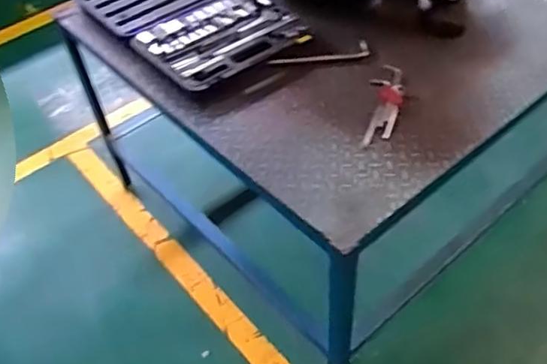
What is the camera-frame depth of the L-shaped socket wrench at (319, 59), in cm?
131.7
